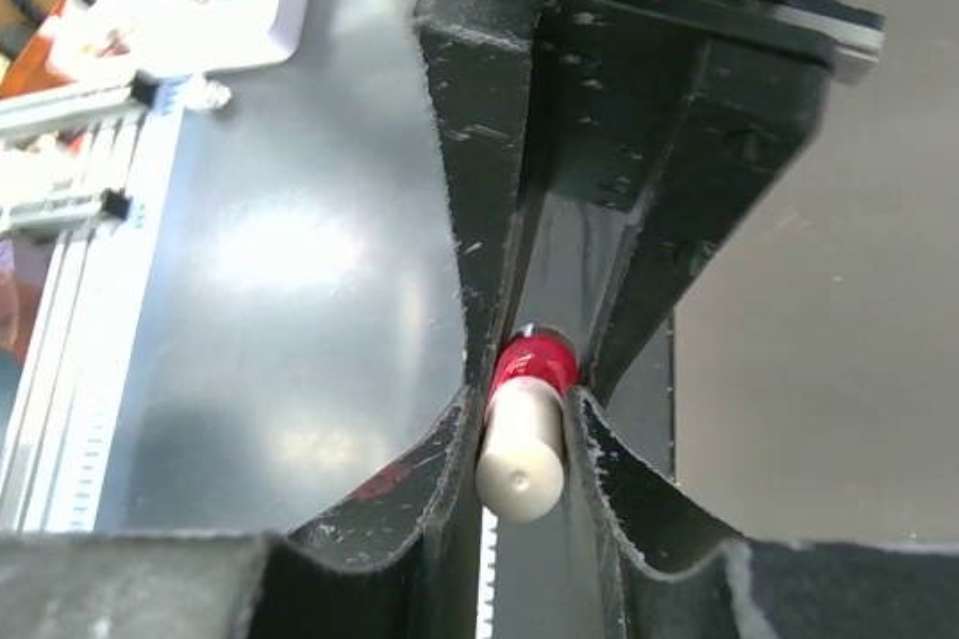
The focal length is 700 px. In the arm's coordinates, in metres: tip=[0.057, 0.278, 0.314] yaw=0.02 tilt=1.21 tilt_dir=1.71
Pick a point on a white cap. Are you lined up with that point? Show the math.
White cap: at (522, 445)
Going straight down, the gripper lands at: (527, 402)
Offset right in the picture ≈ 0.010 m
Offset up in the picture ≈ -0.013 m
Picture right, in the arm's axes = (cos(yaw), sin(yaw)) = (cos(0.02), sin(0.02)) = (1.000, 0.020)
Picture up, in the arm's axes = (-sin(yaw), cos(yaw)) = (-0.020, 1.000)
Move = offset right × picture right + offset up × picture up = 0.010 × (1.000, 0.020) + (-0.013) × (-0.020, 1.000) = (0.010, -0.013) m
Goal = tip + move = (0.057, 0.278) + (0.010, -0.013) = (0.067, 0.265) m
Length of the move = √(0.010² + (-0.013)²) = 0.016 m
Lined up (within 0.02 m)? 0.016 < 0.02, so yes
